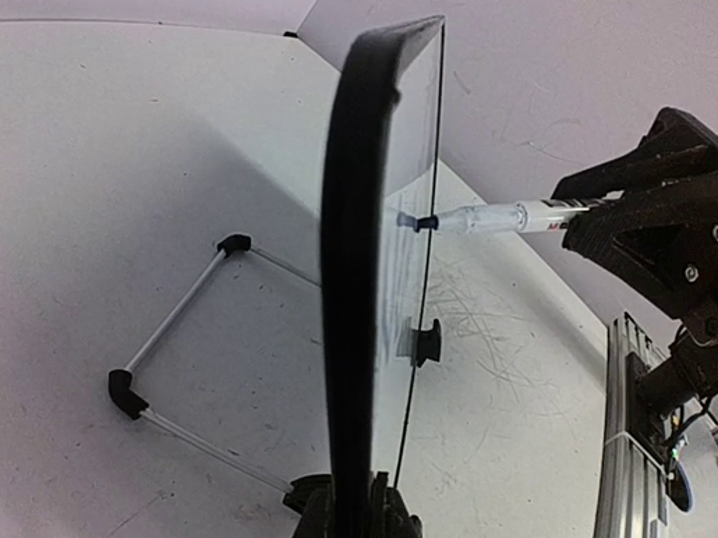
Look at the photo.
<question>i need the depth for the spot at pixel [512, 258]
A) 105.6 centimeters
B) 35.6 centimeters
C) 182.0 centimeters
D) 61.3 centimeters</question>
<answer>D</answer>
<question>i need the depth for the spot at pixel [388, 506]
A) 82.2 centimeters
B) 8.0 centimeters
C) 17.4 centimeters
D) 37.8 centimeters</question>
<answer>B</answer>
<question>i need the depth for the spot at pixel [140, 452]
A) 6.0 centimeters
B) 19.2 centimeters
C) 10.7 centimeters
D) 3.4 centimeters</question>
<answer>B</answer>
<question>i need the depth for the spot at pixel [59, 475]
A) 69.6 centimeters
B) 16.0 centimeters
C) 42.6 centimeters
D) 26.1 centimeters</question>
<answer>B</answer>
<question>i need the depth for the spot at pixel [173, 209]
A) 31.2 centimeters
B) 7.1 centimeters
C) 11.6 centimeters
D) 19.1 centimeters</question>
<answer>A</answer>
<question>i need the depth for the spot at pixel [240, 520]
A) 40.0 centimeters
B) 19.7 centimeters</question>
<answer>B</answer>
